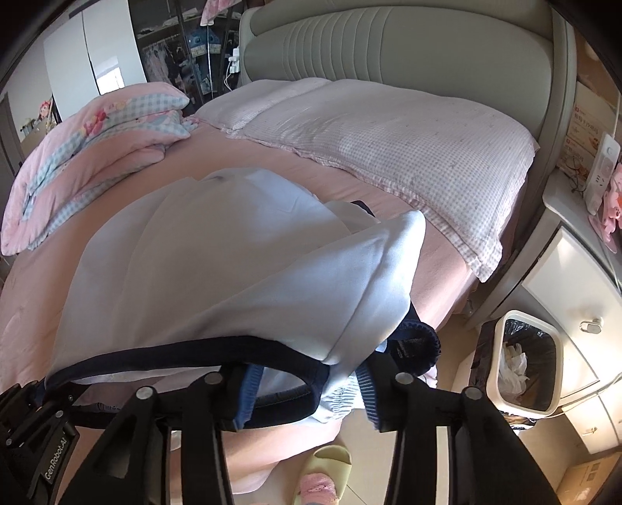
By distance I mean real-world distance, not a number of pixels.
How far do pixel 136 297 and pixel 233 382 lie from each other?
8.2 cm

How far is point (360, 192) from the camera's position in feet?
1.04

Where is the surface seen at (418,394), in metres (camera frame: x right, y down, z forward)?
(0.035, 0.040, 0.065)

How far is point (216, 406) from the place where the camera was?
66 millimetres

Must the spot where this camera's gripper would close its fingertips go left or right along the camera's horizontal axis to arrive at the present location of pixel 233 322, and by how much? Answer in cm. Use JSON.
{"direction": "left", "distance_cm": 3.2}

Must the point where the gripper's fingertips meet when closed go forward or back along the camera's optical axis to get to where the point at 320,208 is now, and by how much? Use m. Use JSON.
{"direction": "forward", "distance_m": 0.027}

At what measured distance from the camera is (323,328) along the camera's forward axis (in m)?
0.09

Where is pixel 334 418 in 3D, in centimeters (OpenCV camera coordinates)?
(1.5, 9.6, 13.6)

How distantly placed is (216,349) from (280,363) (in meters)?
0.03

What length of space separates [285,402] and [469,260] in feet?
0.78

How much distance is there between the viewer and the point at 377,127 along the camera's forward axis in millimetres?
313

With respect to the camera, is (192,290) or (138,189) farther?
(138,189)

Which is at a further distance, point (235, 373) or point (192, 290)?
point (192, 290)

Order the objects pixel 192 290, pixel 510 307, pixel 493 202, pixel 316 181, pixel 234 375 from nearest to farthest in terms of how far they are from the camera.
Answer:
1. pixel 234 375
2. pixel 192 290
3. pixel 493 202
4. pixel 316 181
5. pixel 510 307

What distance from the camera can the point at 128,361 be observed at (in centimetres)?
8.1

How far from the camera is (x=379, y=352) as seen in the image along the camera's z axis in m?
0.09

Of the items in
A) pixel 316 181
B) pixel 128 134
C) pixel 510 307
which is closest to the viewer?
pixel 316 181

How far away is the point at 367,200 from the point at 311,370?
0.867ft

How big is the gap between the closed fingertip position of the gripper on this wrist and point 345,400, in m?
0.05

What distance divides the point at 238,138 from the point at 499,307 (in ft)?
2.67

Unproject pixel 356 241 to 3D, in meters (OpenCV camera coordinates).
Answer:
(0.020, -0.013, 0.107)

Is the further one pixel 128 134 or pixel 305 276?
pixel 128 134

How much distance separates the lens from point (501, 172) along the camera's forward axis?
22.8 cm

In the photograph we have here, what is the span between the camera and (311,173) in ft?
1.24

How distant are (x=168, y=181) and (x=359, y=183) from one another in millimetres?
441

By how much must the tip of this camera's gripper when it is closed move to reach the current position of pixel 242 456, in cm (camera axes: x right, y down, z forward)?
(-6.1, 12.6, 2.9)

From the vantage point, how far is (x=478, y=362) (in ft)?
1.18
